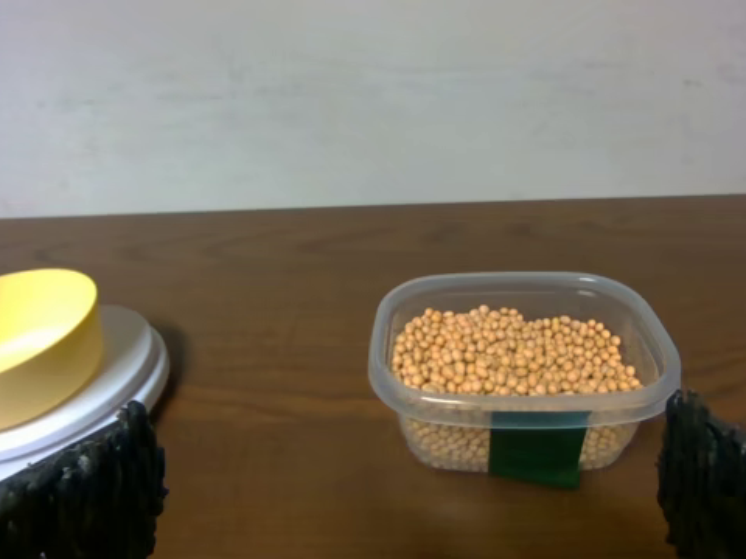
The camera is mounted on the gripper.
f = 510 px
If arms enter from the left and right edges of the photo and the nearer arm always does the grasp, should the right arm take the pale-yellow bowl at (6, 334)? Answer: No
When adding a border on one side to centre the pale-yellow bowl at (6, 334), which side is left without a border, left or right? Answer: Right
